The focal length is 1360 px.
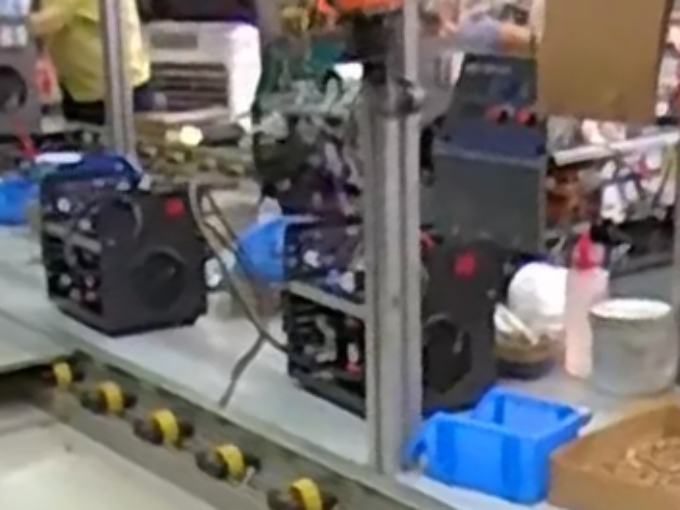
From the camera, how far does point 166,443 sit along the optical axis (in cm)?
157.2

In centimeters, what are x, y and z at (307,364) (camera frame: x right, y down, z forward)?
(-3.9, 13.1, 163.7)

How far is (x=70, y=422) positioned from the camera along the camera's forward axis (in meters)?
1.745

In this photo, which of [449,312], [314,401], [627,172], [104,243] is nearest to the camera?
[449,312]

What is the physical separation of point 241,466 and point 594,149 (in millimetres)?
907

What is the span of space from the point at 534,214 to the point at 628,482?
84.7cm

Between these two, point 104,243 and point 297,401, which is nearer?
point 297,401

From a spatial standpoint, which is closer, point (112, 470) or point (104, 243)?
point (112, 470)

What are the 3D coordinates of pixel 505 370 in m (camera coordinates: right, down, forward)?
(0.195, 0.136, 1.598)

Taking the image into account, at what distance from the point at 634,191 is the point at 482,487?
3.237 feet

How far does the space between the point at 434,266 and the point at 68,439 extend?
1.694 ft

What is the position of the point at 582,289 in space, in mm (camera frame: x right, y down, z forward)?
(293, 41, 1633)

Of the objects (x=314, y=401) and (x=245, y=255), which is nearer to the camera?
(x=314, y=401)

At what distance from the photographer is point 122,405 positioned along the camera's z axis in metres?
1.684

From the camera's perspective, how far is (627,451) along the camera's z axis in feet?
4.297

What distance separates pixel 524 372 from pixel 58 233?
0.703 m

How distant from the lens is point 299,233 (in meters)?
1.650

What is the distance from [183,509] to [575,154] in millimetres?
960

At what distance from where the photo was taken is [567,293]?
5.395 ft

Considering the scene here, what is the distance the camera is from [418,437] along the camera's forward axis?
51.45 inches

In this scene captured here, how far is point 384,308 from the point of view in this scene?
130.1 centimetres

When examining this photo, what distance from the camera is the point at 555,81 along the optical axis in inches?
67.74

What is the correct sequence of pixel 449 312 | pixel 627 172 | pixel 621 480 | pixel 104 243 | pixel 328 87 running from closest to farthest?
pixel 621 480 < pixel 449 312 < pixel 104 243 < pixel 627 172 < pixel 328 87
